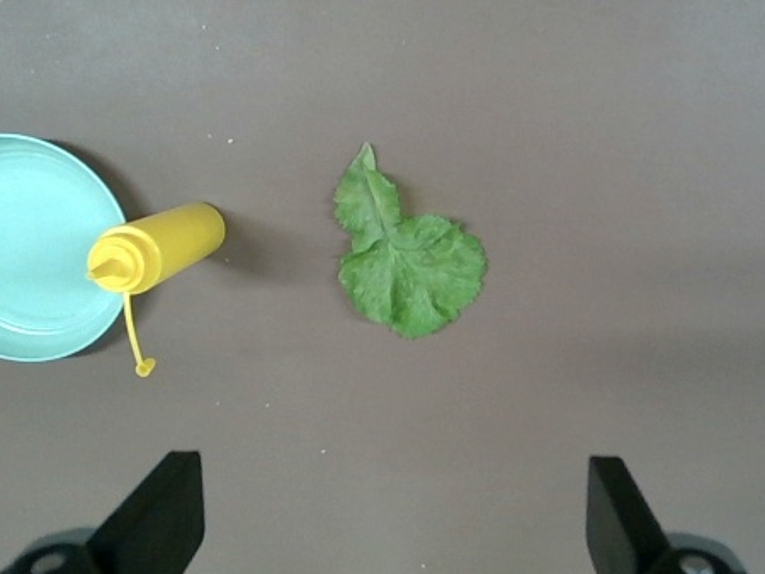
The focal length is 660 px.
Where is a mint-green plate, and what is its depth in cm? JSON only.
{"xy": [4, 216], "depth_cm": 56.8}
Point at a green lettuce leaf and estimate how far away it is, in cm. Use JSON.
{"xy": [412, 272], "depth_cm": 56.9}
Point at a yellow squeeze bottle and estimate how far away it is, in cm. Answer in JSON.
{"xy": [136, 255], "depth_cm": 42.5}
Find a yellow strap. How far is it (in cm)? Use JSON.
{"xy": [143, 365], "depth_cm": 46.9}
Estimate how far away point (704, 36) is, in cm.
54.0
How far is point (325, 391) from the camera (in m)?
0.60
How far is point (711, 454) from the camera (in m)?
0.61
